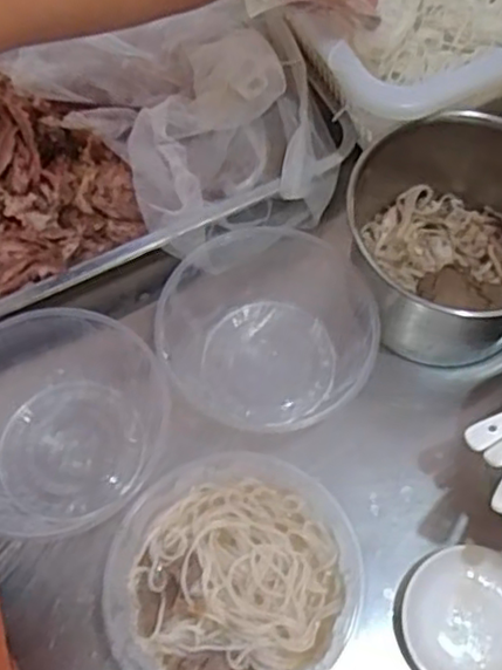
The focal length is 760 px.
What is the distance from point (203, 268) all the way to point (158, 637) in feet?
0.952

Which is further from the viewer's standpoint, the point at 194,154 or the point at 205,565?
the point at 194,154

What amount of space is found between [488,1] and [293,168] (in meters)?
0.263

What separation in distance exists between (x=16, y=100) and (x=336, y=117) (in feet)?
0.914

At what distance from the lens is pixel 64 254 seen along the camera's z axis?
2.156ft

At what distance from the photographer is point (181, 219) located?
615 mm

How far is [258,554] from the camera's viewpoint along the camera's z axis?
50.8 centimetres

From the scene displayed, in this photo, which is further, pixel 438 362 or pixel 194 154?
pixel 194 154

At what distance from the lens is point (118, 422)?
60.4 centimetres

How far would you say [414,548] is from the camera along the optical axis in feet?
1.846

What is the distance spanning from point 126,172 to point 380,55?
0.786ft

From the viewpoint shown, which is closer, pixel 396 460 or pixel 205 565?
pixel 205 565

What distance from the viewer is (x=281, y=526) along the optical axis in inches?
20.47

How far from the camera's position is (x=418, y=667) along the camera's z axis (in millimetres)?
519

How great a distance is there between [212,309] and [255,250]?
0.062 meters

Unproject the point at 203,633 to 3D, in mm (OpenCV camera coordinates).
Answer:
(-30, 189, 492)

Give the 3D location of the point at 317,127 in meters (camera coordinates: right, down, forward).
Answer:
(0.060, -0.184, 0.667)

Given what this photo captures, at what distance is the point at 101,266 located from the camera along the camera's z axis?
0.619 meters

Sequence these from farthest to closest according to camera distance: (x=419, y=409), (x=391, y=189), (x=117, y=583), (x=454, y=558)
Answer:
(x=391, y=189)
(x=419, y=409)
(x=454, y=558)
(x=117, y=583)

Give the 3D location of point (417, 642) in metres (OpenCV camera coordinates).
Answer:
(0.116, 0.213, 0.523)

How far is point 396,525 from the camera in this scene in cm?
56.8

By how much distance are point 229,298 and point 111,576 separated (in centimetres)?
24.8

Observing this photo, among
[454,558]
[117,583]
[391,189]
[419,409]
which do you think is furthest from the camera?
[391,189]
